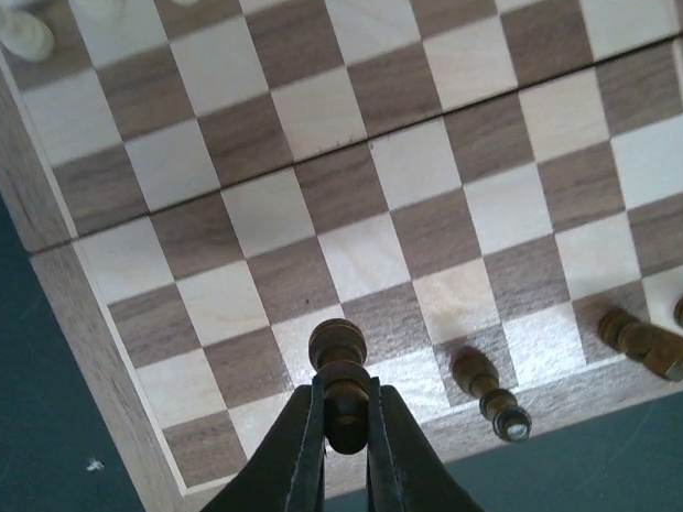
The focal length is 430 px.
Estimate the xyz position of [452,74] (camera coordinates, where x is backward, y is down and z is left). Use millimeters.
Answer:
(-165, -70, -43)

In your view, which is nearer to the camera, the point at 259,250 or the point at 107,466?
the point at 259,250

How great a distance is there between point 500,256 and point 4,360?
9.28 inches

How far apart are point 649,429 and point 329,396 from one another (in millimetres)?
209

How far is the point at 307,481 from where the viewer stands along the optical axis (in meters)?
0.061

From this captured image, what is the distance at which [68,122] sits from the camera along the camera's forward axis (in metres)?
0.168

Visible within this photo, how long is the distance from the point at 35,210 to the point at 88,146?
0.113 feet

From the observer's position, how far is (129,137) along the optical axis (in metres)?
0.169

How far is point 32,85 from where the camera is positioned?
0.546ft

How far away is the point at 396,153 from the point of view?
17.0 centimetres

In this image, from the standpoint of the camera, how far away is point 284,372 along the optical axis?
0.183m

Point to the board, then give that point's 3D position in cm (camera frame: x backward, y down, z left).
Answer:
(268,227), at (-17.4, -1.1, 2.9)

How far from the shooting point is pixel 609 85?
0.166m

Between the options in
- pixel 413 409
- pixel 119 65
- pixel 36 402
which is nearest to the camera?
pixel 119 65

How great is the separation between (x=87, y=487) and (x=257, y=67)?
220mm

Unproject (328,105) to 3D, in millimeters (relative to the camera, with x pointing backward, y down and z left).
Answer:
(-167, -58, 5)

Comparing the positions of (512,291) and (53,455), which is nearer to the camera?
(512,291)

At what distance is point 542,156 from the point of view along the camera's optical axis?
0.170 m
